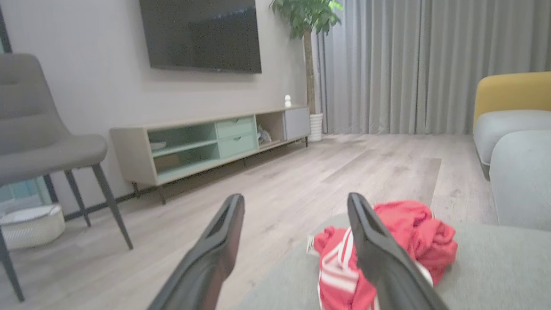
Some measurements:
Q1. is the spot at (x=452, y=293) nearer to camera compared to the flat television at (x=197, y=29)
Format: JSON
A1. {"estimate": true}

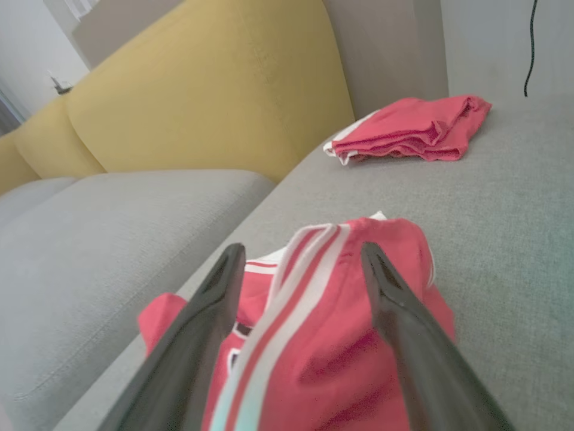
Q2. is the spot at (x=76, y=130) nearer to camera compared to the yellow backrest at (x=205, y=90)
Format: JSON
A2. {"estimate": false}

